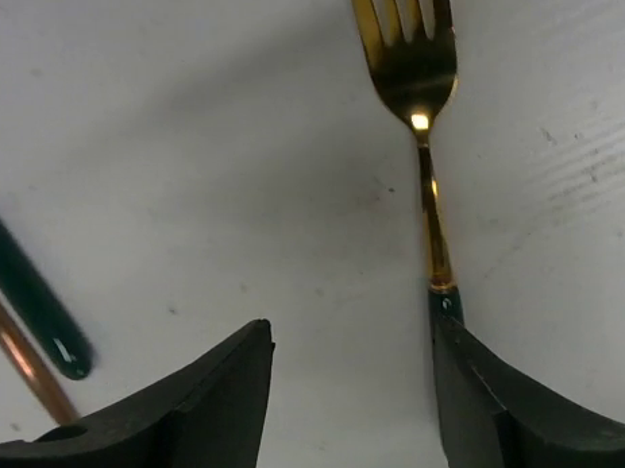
In this photo, the way the gold fork @ (412,70) must go, left or right, to reach the slim gold-coloured utensil @ (4,329) is left.
Pushing the slim gold-coloured utensil @ (4,329) to the gold fork @ (412,70) moves it, in depth from the camera, closer
Looking at the image, the slim gold-coloured utensil @ (4,329) is positioned relative to the gold fork @ (412,70) in this vertical direction: down.
